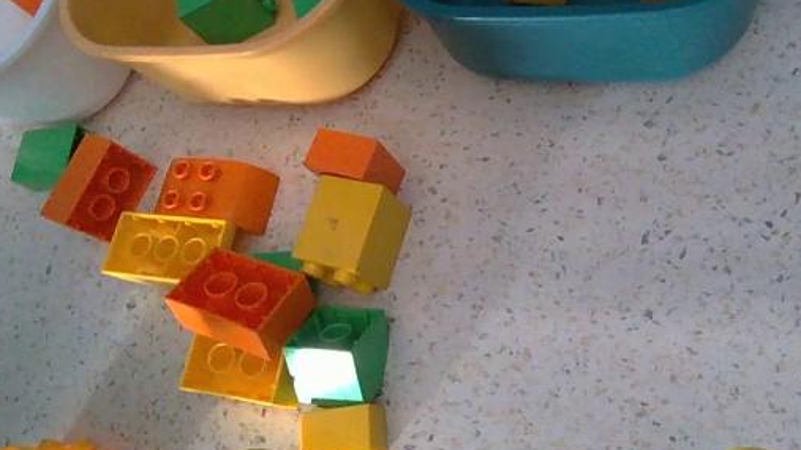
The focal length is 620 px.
Input: Suppose the dark teal tray at (602, 38) gets flicked horizontally so it crosses the whole picture before leaving. Does it go left or right?
a. left
b. right
Output: a
Input: For someone facing the lens head-on, which arm, right or left, would have to reach across their body to touch the dark teal tray at (602, 38)?
a. right
b. left
Output: a
Input: Wiping the photo from its right edge toward its left edge, which gets reached sooner, the smaller yellow brick at (157, 248) or the green brick at (335, 356)?
a. the smaller yellow brick
b. the green brick
Output: b
